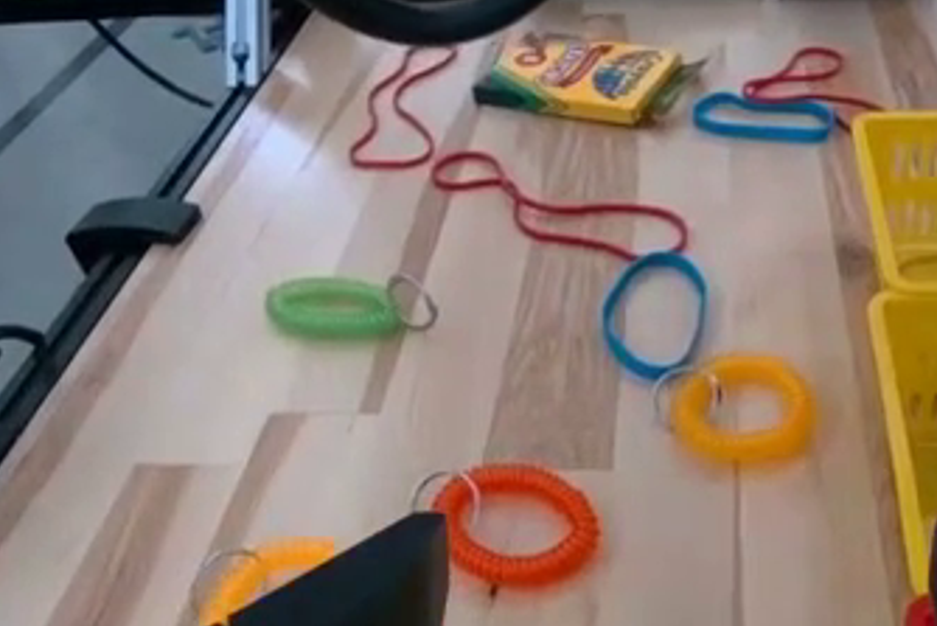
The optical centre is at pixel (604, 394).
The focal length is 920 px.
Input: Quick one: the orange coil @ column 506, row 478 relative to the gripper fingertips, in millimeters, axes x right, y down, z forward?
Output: (-43, 10, 201)
